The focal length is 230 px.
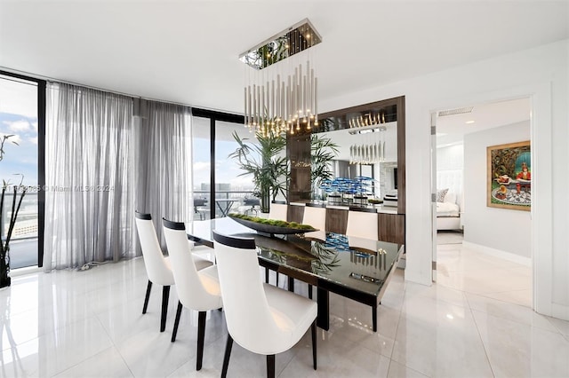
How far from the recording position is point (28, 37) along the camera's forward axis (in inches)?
88.4

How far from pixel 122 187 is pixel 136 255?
3.85 ft

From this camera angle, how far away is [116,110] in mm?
3662

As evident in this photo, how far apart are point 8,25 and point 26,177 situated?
2058 millimetres

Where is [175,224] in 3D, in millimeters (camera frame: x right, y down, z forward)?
(-758, 244, 1588)

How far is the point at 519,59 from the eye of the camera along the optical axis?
2400 mm

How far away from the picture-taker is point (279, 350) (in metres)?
1.25

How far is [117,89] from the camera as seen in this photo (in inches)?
137

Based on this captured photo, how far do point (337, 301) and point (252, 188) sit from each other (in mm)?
3490

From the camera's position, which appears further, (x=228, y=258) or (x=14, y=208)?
(x=14, y=208)

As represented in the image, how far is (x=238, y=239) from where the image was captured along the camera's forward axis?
1.14m

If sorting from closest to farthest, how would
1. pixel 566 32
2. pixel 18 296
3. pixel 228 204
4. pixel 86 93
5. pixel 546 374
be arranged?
pixel 546 374
pixel 566 32
pixel 18 296
pixel 86 93
pixel 228 204

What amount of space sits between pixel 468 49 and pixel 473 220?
363 cm

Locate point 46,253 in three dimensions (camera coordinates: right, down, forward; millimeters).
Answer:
(-3322, 900, 3188)

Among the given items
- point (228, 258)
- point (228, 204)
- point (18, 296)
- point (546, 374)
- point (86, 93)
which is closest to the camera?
point (228, 258)

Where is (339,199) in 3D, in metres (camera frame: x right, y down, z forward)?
(1.03, 0.19, 4.30)

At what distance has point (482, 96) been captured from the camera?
2588 millimetres

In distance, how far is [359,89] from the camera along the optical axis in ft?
11.4

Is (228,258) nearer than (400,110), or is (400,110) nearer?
(228,258)

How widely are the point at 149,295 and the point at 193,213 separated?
7.30 feet

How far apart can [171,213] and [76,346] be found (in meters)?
2.51

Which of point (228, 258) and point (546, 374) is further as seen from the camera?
point (546, 374)

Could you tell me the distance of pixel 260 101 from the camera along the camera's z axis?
8.96ft
